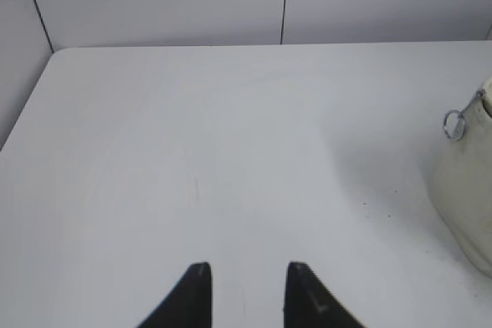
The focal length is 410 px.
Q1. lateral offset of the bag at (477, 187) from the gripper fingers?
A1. right: 207 millimeters

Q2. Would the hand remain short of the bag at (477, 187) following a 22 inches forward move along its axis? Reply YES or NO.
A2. NO

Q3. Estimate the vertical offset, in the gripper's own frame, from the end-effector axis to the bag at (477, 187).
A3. down: 60 millimeters

